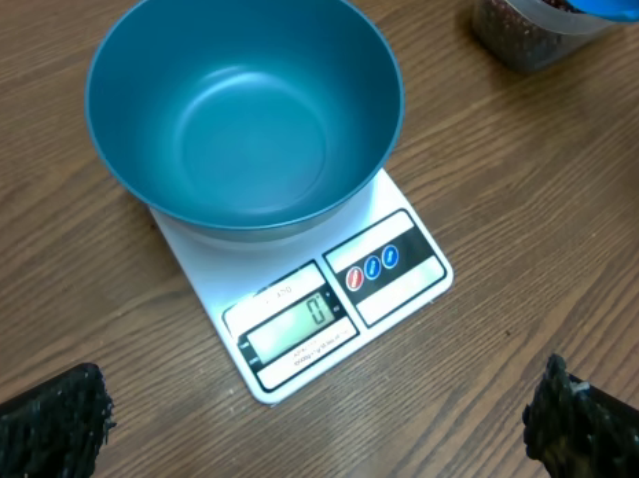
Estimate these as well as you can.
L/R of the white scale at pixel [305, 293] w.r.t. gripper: left
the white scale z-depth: 280 millimeters
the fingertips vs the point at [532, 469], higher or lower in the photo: higher
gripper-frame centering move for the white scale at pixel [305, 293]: left: 13 millimeters, down: 86 millimeters
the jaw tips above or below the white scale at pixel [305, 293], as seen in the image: below
